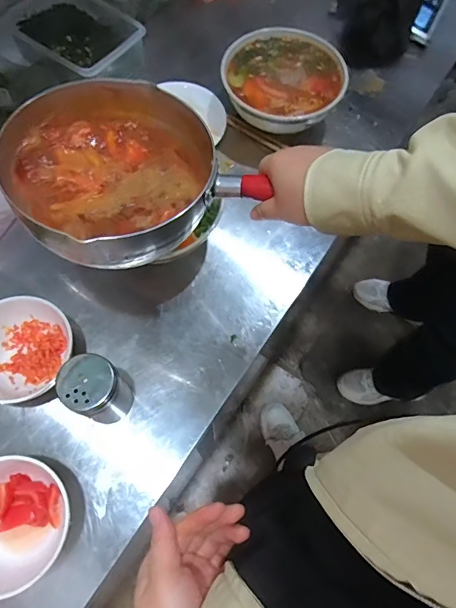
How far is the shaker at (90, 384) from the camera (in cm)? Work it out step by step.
Endpoints: (55, 388), (133, 388)
Actual size ≈ 9.5 cm
Size in pixels = 133 − 55 = 78 px
Focal length ≈ 430 px
Distance = focal length × actual size / size in pixels = 430 × 9.5 / 78 = 52.4 cm
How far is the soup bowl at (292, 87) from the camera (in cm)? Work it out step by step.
Endpoints: (220, 79), (348, 79)
Actual size ≈ 22.1 cm
Size in pixels = 348 − 220 = 128 px
Distance = focal length × actual size / size in pixels = 430 × 22.1 / 128 = 74.2 cm
